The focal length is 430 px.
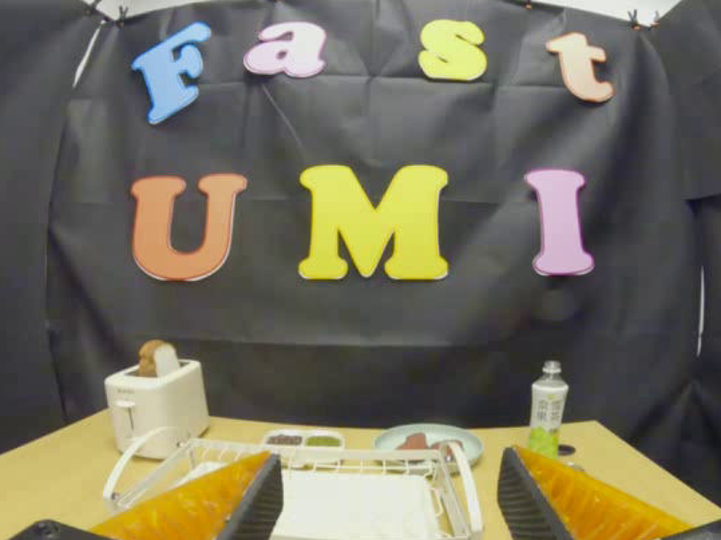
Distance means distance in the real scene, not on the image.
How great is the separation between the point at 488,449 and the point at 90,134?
4.373 feet

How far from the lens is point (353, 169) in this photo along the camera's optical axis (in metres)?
1.005

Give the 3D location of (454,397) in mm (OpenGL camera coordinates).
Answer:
(214, -339, -944)

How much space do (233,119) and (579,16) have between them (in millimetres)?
1128

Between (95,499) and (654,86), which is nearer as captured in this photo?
(95,499)

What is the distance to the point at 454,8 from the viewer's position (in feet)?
3.372

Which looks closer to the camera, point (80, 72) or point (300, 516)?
point (300, 516)

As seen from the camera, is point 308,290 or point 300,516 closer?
point 300,516

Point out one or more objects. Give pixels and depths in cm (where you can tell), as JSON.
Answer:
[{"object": "bottle", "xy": [547, 408], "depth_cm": 61.0}, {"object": "white toaster", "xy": [154, 404], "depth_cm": 61.0}, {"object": "white wire dish rack", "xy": [343, 503]}, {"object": "small divided dish", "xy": [304, 439]}]

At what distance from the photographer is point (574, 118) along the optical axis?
3.232 ft

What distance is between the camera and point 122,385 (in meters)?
0.609

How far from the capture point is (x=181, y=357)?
976 millimetres

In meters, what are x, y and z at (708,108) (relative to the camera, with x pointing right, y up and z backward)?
(0.925, 0.525, -0.793)

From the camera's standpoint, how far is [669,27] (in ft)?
2.802

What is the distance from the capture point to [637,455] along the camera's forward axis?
1.875ft

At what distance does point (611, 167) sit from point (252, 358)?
1.054 metres

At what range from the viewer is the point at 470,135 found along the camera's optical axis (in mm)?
999

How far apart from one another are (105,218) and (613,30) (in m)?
1.646
